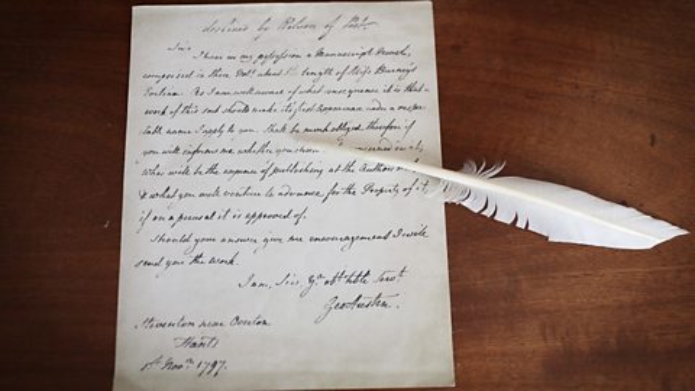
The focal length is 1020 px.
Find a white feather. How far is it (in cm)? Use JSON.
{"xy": [536, 203], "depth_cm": 62.4}
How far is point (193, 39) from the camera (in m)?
0.67
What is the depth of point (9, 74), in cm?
65.4
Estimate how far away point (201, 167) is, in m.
0.65
